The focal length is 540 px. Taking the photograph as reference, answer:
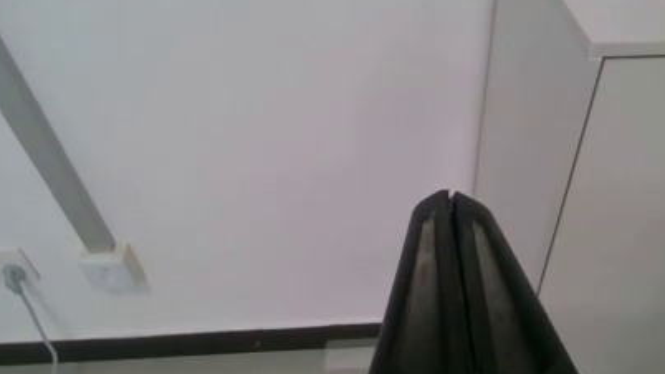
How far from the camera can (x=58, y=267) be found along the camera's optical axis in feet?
2.991

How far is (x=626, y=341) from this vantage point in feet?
1.781

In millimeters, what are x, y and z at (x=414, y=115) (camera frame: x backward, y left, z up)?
(-694, -105, 91)

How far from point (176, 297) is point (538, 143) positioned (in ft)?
2.307

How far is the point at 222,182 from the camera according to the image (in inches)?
30.78

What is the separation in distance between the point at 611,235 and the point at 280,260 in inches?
22.17

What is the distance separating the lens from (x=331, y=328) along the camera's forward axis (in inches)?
39.12

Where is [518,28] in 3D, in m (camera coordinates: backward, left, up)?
(-0.493, -0.171, 0.145)

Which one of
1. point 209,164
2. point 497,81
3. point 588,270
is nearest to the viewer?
point 588,270

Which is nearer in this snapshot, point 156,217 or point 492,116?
point 492,116

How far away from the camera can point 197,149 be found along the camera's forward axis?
0.747 m

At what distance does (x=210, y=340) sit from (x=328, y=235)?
0.349 m

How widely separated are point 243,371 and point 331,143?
525mm

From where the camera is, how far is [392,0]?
0.606 metres

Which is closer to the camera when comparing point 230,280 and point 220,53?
point 220,53

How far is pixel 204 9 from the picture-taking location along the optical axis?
625 mm

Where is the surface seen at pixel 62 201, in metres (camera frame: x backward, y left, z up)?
(-0.788, 0.361, -0.021)

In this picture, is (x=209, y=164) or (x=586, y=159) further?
(x=209, y=164)

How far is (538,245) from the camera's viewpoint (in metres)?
0.463

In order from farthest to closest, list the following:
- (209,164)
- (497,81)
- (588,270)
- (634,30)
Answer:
(209,164), (497,81), (588,270), (634,30)

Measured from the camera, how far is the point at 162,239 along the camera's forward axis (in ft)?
2.814

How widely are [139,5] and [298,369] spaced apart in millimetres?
672

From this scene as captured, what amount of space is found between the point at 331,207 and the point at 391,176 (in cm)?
10.4
